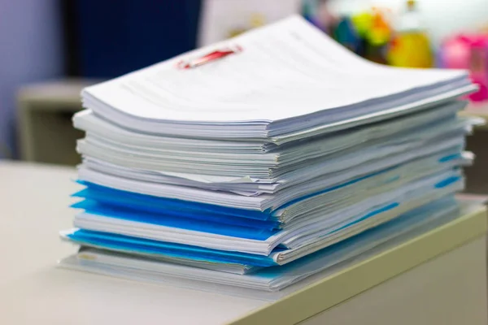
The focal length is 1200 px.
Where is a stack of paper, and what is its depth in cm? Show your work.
Position in the image: (263, 160)
Edge pixels: (78, 192), (475, 121)
Span in pixels = sqrt((475 - 78)**2 + (192 - 121)**2) = 403 px
Physical span ~ 33.6 cm
Depth = focal length * physical span / span in pixels = 1200 * 33.6 / 403 = 100.0 cm
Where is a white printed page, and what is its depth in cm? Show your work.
Position in the image: (259, 81)
Edge pixels: (87, 94), (461, 71)
Span in pixels = sqrt((461 - 87)**2 + (94 - 71)**2) = 375 px
Physical span ~ 33.3 cm
Depth = focal length * physical span / span in pixels = 1200 * 33.3 / 375 = 106.6 cm
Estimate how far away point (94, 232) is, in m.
1.013
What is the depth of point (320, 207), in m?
0.974
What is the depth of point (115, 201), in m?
1.008
